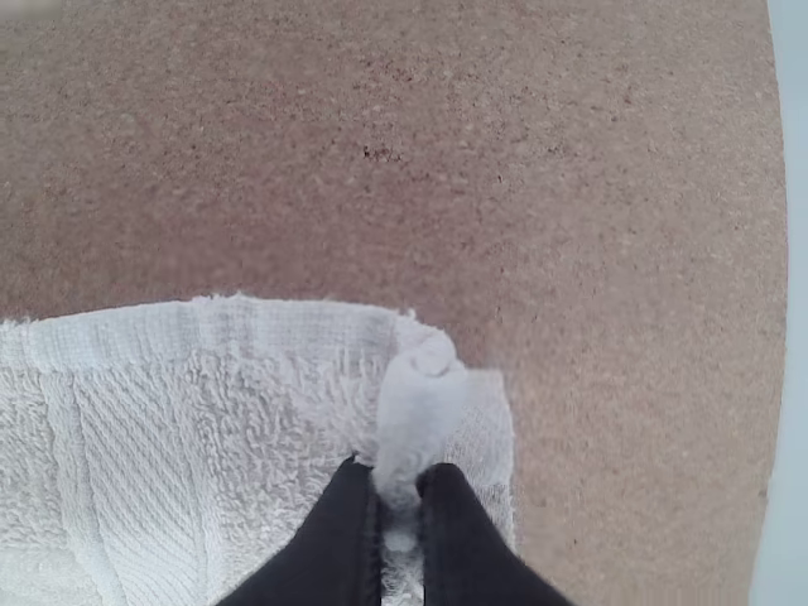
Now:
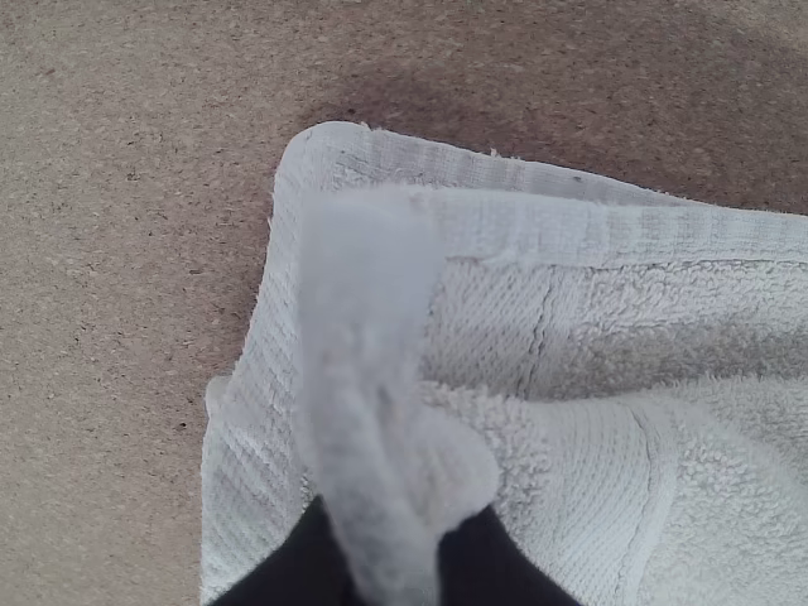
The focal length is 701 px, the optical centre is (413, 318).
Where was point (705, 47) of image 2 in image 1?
[143, 23]
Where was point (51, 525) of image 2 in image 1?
out of view
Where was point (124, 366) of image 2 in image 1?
out of view
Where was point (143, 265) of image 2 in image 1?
out of view
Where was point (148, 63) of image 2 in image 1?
out of view
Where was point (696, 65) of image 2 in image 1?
[131, 41]
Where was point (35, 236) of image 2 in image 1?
out of view
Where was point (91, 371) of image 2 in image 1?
out of view
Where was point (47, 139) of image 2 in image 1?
out of view
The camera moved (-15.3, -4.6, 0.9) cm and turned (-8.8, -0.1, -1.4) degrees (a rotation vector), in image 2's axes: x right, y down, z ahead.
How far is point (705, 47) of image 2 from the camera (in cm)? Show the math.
Match in image 1: (143, 23)
Lens distortion: too large to triangulate
Depth ~ 15.1 cm
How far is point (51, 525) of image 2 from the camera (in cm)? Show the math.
Match in image 1: out of view, so can't triangulate
Depth ~ 16.6 cm
